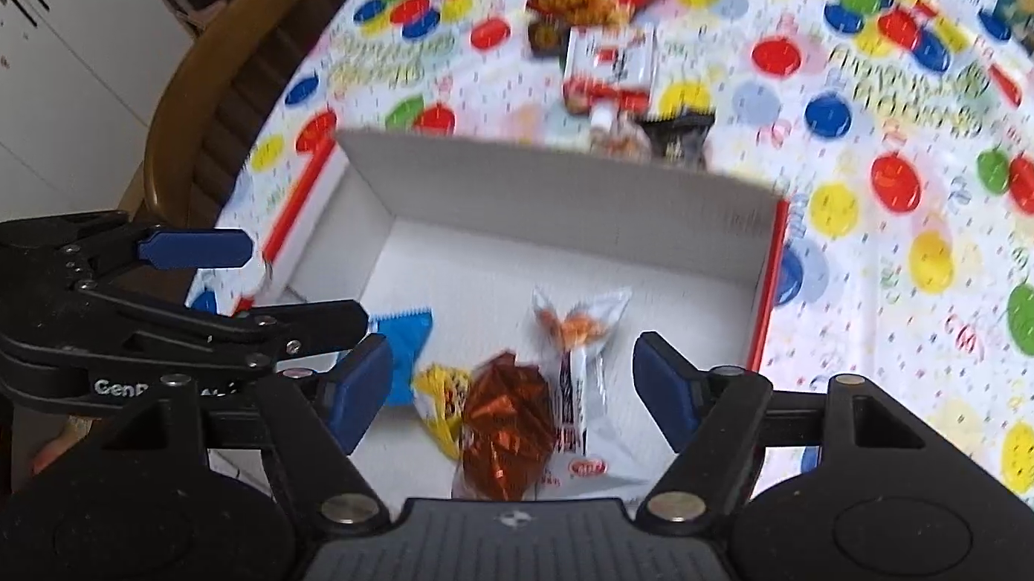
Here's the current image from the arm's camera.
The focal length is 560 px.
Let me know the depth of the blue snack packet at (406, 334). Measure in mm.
365

